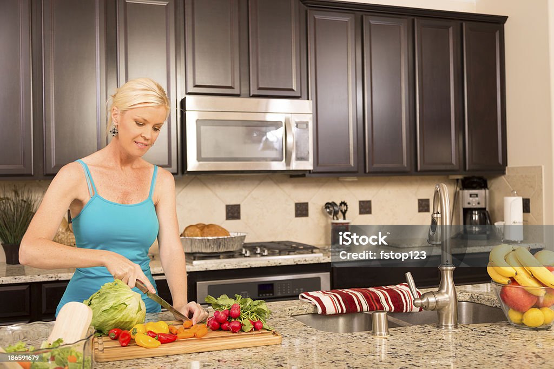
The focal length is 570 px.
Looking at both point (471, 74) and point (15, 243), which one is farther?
point (471, 74)

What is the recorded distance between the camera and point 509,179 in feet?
13.3

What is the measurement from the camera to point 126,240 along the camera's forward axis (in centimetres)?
192

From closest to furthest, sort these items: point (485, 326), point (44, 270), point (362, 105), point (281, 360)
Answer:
point (281, 360) → point (485, 326) → point (44, 270) → point (362, 105)

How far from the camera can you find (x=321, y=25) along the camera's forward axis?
3.61 meters

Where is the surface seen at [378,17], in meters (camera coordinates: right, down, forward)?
(0.67, -1.10, 3.73)

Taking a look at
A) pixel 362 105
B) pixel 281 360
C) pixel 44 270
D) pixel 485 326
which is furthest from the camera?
pixel 362 105

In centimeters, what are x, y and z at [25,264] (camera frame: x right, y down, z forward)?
(-77, 25, 174)

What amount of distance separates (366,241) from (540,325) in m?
2.30

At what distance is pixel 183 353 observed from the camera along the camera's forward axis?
55.4 inches

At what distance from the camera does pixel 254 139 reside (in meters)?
3.38

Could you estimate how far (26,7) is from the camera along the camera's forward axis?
9.91 ft

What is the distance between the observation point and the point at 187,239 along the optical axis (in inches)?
123

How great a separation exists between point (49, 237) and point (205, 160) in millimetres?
1579

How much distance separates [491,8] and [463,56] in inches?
24.1

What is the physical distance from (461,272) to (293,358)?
252 cm

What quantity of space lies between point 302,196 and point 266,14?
1243 millimetres

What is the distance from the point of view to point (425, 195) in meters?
4.26

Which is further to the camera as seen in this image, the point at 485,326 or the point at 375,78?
the point at 375,78

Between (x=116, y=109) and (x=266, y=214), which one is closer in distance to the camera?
(x=116, y=109)

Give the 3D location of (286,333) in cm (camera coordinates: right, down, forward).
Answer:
(3, 42, 158)

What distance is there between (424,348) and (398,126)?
2516 mm

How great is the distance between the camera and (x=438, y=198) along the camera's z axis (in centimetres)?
163
